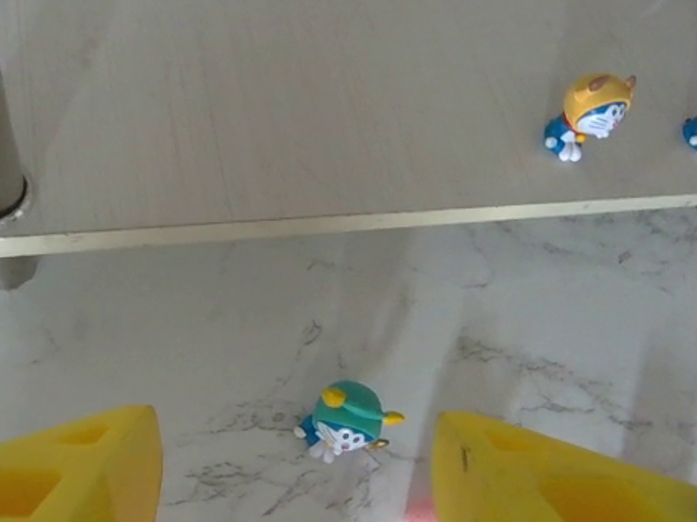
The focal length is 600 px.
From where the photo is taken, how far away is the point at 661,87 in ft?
1.24

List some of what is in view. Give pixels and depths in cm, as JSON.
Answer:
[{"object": "teal figurine", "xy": [349, 420], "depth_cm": 23.7}, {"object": "yellow-orange figurine", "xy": [592, 110], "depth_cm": 28.4}, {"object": "worktop", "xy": [113, 349], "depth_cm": 25.2}, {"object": "shelf", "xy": [265, 75], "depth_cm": 26.3}]

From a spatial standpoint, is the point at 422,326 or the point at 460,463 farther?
the point at 422,326

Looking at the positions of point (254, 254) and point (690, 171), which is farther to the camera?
point (690, 171)

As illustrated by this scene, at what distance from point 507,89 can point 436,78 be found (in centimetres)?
4.3

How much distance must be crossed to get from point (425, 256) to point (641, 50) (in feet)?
0.64

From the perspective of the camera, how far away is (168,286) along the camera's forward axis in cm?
27.3

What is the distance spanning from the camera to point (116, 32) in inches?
9.54

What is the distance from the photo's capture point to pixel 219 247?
292 millimetres

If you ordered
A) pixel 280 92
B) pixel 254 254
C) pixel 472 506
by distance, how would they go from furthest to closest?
pixel 254 254 > pixel 280 92 > pixel 472 506

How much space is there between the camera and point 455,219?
282 mm

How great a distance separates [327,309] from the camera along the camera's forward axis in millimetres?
300

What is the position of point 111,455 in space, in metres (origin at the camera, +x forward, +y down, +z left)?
(0.072, 0.024, 0.029)

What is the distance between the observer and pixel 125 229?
20.9cm

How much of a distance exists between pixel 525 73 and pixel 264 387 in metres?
0.22

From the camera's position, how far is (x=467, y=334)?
327mm

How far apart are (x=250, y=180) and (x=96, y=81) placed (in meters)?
0.07

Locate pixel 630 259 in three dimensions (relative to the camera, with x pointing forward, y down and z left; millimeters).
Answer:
(400, -1, -181)
